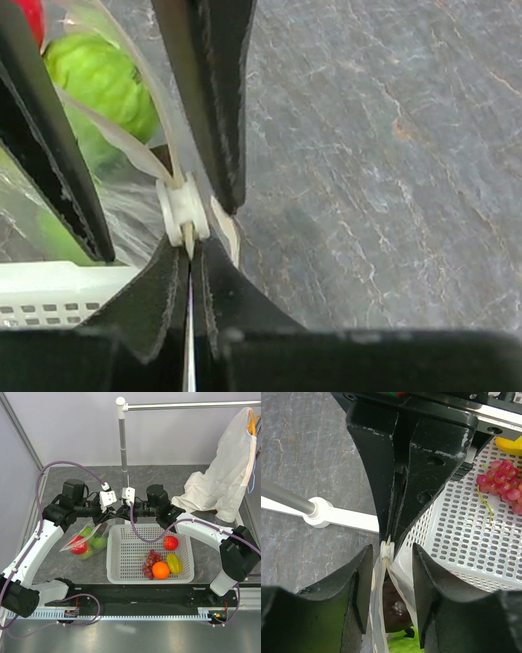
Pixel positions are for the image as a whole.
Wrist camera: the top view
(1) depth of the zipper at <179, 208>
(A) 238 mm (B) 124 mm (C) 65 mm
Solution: B
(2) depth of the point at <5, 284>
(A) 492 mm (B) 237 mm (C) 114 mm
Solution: B
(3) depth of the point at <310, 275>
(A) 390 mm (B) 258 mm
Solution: A
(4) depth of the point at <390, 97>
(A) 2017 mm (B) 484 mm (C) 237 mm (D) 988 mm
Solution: B
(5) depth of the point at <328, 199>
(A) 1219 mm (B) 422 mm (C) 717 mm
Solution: B
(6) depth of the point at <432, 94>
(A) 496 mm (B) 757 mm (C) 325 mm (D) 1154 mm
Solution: A
